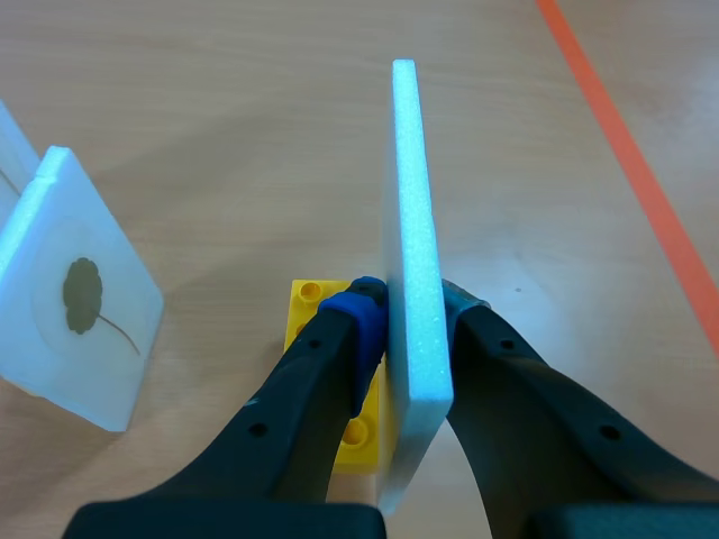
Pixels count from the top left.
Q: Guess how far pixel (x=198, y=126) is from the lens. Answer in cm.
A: 23.6 cm.
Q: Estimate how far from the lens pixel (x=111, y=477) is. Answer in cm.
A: 14.8 cm.
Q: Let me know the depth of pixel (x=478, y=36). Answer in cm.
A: 31.1 cm.
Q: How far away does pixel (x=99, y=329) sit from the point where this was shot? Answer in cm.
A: 13.2 cm.
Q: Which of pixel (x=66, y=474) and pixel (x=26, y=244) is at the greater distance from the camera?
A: Pixel (x=66, y=474).
